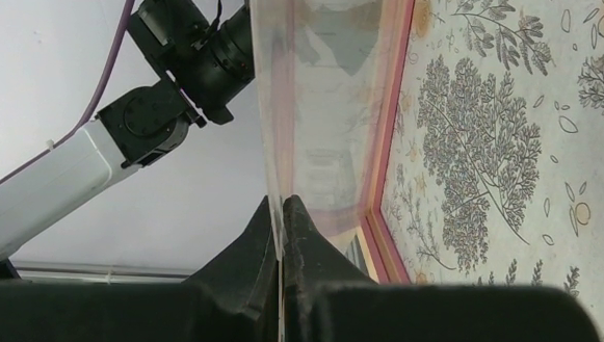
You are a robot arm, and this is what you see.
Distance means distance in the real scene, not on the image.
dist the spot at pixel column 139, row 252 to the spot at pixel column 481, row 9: 686 millimetres.
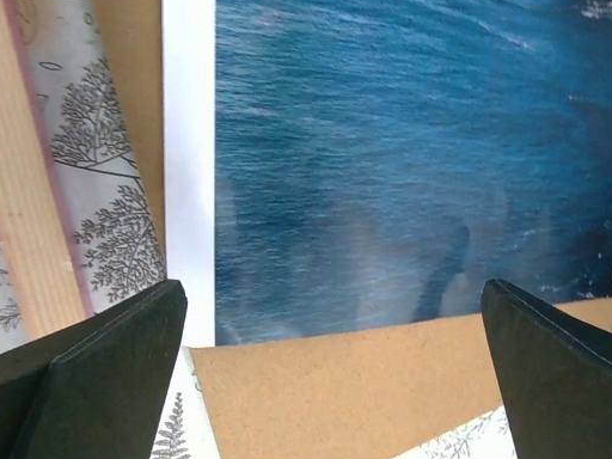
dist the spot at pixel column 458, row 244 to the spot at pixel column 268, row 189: 88 millimetres.
